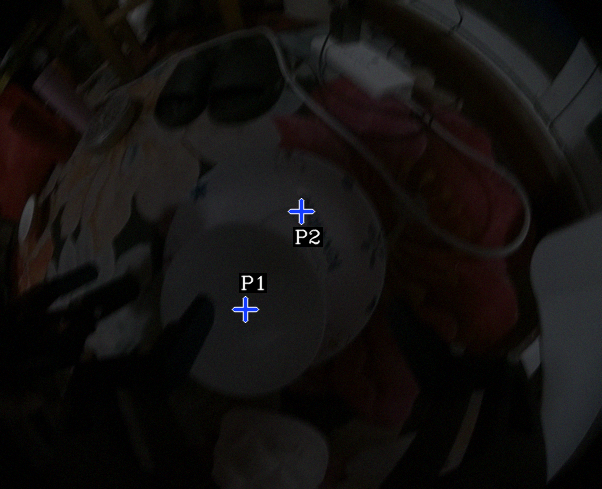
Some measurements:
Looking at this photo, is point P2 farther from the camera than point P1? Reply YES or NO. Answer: YES
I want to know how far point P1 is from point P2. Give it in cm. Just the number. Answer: 9.9
